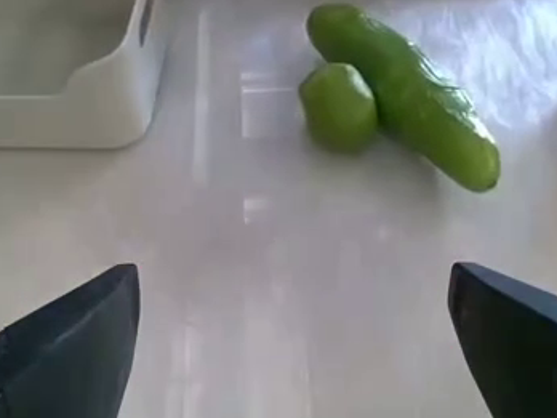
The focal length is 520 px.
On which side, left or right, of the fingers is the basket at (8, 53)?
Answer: For alignment with the basket at (8, 53), the direction of travel is left.
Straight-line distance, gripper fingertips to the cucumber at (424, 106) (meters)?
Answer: From the end effector fingertips to the cucumber at (424, 106) it is 0.219m.
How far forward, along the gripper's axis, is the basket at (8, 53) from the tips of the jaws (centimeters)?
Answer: Only counting the approach direction, the basket at (8, 53) is forward of the fingertip plane by 31.2cm.
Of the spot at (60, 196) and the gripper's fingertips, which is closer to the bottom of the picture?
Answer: The gripper's fingertips are closer to the bottom edge than the spot at (60, 196).
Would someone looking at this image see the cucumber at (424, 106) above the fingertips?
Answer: Yes.
